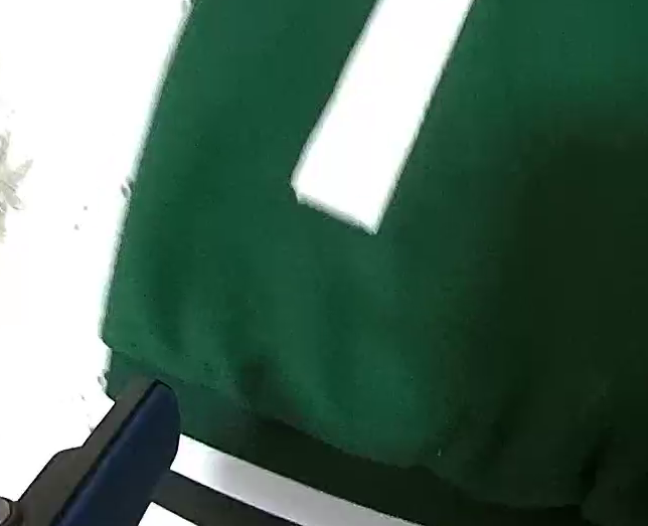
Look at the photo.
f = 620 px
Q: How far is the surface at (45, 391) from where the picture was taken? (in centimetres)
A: Maybe 22.2 centimetres.
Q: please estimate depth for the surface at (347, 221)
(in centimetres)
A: 15.2 centimetres.
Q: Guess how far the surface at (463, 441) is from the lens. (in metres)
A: 0.136 metres from the camera.
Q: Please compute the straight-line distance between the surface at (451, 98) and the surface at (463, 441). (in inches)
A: About 3.3 inches.
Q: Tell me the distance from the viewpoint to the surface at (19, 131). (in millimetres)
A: Estimated at 241 millimetres.
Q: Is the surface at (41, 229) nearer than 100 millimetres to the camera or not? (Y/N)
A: N
